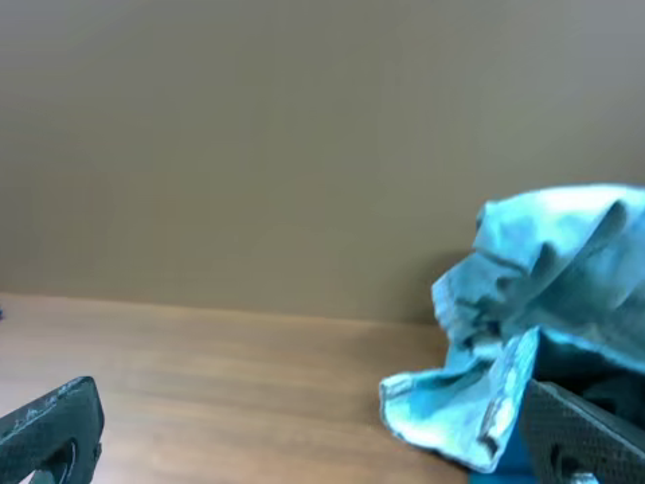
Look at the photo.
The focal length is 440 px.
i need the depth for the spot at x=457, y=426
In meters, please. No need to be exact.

Approx. 0.39 m.

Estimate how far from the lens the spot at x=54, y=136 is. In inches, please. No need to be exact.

Approx. 26 in.

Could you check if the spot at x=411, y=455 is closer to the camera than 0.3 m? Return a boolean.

False

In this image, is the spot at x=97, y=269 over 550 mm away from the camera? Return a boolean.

True

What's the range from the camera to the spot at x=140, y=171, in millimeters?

Approx. 646 mm.

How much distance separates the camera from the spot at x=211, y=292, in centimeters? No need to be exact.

Approx. 69 cm.

